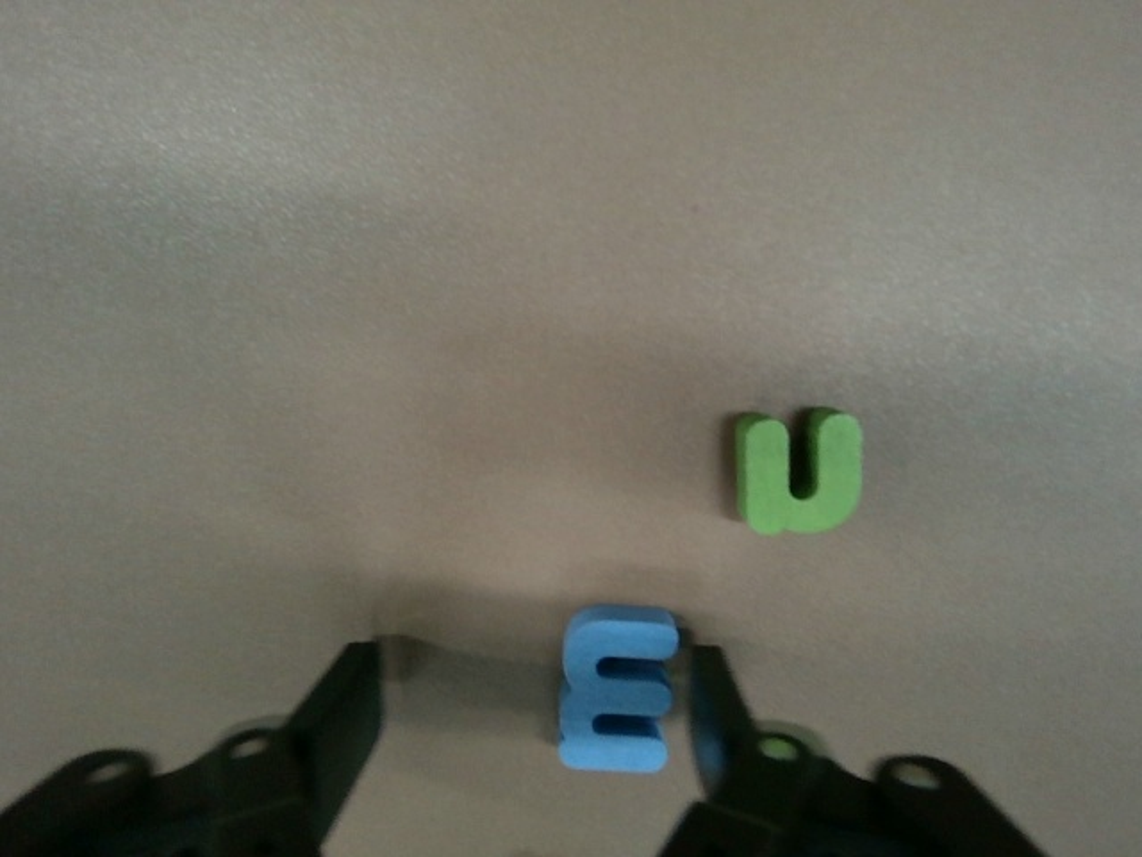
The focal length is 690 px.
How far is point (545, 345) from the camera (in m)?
0.139
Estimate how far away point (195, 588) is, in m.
0.150
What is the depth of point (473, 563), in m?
0.149
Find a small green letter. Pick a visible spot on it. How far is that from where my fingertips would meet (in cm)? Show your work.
Where the fingertips would meet: pixel (533, 697), depth ≈ 16.4 cm
Small green letter: pixel (771, 507), depth ≈ 13.8 cm
Ahead = object depth - fingertip depth = 13.8 - 16.4 = -2.6 cm
Right of the fingertips ≈ 4.9 cm
Down from the fingertips ≈ -4.8 cm
Total distance = √(ahead² + right² + down²) = √((-2.6)² + 4.9² + (-4.8)²) = 7.3 cm
